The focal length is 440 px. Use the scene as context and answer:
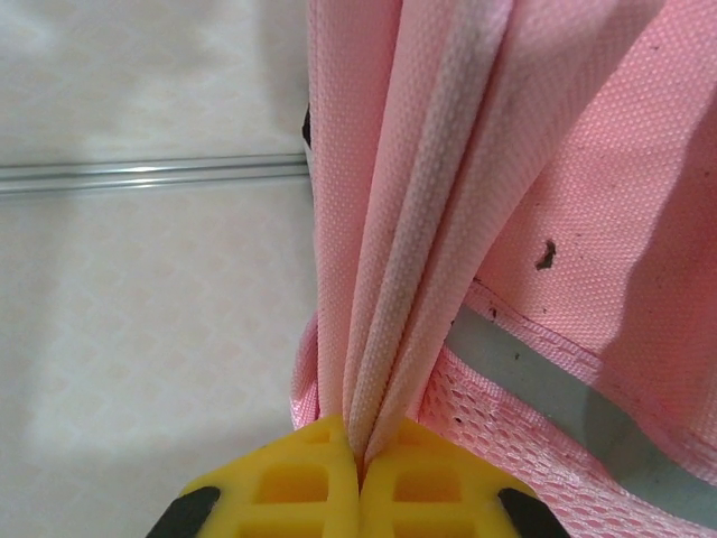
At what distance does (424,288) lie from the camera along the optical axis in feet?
0.217

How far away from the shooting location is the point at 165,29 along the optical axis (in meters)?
0.395

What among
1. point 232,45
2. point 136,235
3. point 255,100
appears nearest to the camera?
point 232,45

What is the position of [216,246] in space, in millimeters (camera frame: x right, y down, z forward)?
(-217, -41, 674)

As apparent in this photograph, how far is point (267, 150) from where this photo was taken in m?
0.693

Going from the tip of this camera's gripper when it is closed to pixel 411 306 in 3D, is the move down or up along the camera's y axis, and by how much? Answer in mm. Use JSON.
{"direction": "up", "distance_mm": 31}

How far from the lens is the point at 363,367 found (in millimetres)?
72

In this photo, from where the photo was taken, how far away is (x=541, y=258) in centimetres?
12.8

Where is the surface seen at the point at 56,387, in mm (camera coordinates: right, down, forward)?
(-389, 148, 563)

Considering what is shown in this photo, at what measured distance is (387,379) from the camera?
0.073m

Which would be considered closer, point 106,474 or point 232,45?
point 232,45

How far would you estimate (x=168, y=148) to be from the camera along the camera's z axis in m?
0.613

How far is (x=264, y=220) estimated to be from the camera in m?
0.709

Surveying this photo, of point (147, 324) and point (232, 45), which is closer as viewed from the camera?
point (232, 45)

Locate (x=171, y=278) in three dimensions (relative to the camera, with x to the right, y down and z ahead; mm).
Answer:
(-272, 8, 641)

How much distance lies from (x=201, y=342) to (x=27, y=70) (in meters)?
0.379

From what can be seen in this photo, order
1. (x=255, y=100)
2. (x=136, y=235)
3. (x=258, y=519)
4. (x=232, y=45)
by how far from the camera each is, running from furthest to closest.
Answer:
1. (x=136, y=235)
2. (x=255, y=100)
3. (x=232, y=45)
4. (x=258, y=519)

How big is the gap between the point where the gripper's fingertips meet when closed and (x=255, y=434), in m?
0.593

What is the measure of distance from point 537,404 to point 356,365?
3.14 inches

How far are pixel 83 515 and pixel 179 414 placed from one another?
0.156 meters

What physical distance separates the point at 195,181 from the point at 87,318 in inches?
9.78

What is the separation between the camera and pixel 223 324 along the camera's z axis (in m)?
0.652

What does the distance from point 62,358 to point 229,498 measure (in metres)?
0.636

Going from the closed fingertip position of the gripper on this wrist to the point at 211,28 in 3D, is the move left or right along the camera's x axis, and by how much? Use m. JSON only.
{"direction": "left", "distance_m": 0.138}

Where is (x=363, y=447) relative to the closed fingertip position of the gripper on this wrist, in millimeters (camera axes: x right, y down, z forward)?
(0, -6, -18)

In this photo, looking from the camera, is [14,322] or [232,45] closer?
[232,45]

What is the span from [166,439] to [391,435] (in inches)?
24.07
